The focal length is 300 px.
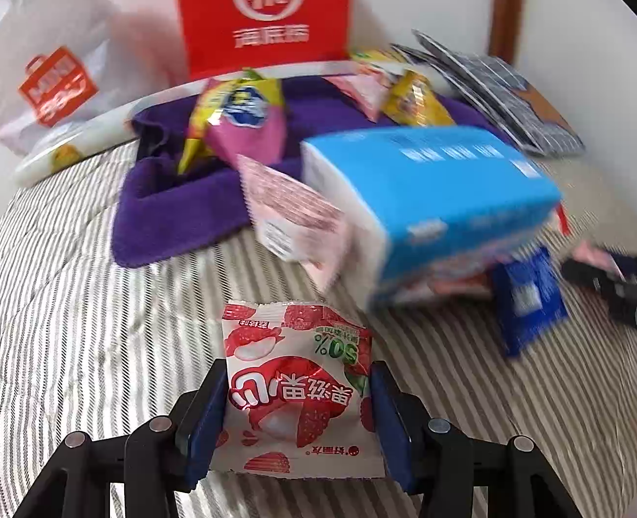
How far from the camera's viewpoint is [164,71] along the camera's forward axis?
12.39 inches

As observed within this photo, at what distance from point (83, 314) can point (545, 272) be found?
275mm

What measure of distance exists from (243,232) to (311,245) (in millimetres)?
61

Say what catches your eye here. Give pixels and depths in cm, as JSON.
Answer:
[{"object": "pink flat packet", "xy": [289, 212], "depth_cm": 13.8}, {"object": "red-and-white strawberry snack packet", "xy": [294, 386], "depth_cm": 8.9}]

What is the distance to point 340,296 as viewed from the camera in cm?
15.6

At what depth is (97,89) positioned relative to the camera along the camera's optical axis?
24.0cm

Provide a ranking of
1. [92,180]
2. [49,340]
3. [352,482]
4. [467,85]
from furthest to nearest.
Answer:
[467,85]
[92,180]
[49,340]
[352,482]

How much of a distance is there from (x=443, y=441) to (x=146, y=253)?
17.8cm

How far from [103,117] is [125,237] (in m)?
0.231

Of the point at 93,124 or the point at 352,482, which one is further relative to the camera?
the point at 93,124

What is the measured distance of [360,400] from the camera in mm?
93

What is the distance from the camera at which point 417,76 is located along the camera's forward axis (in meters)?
0.242

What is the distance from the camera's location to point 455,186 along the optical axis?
12.9 centimetres

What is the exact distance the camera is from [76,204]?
0.711 feet

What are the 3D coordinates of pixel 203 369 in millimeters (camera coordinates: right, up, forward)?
(-53, -51, 126)

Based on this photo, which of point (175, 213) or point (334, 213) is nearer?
point (334, 213)

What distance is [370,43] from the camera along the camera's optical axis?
473 millimetres

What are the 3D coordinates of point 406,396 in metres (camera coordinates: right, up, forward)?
(0.029, -0.043, 0.086)
